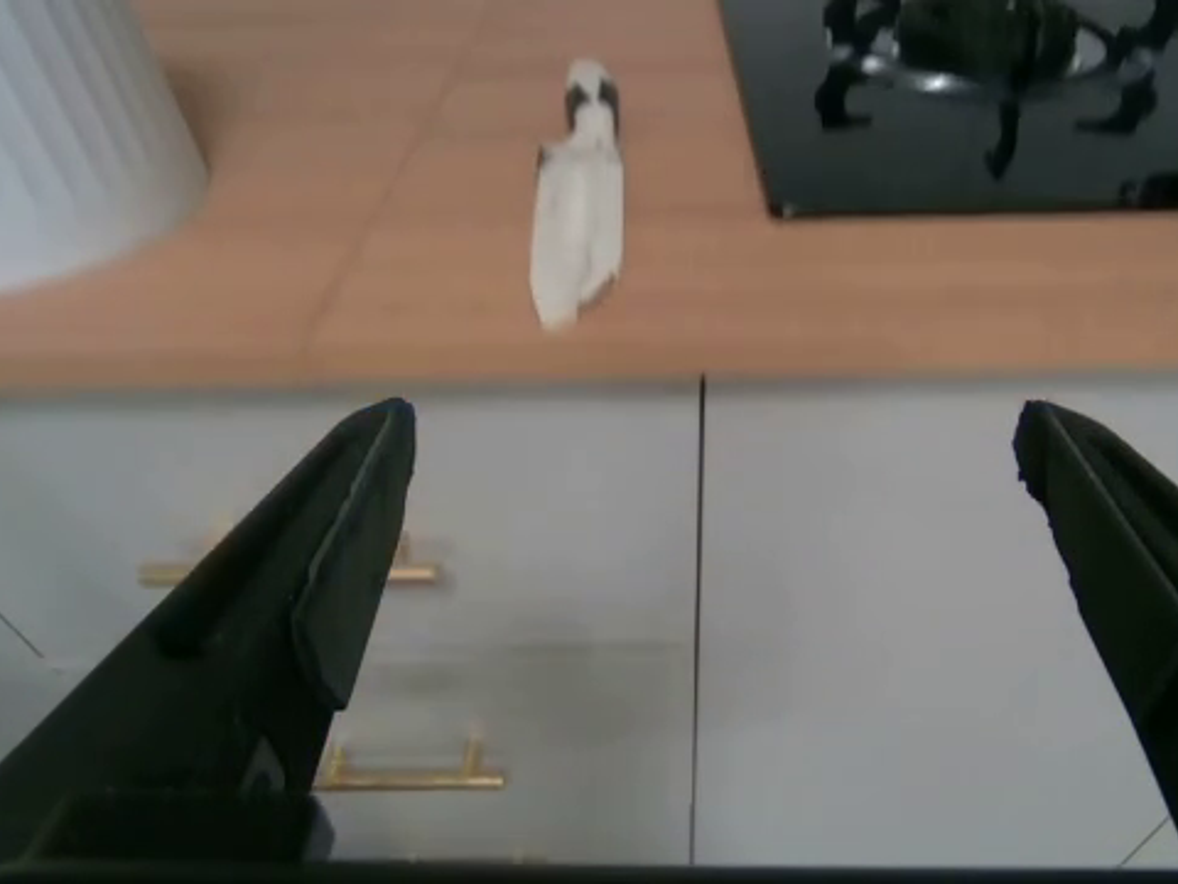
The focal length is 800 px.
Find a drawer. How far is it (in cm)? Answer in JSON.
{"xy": [580, 713], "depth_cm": 57.1}
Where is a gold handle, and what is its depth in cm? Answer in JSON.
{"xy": [477, 777], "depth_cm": 58.8}
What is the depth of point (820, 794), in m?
0.700
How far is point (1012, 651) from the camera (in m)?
0.521
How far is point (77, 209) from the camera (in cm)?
33.0
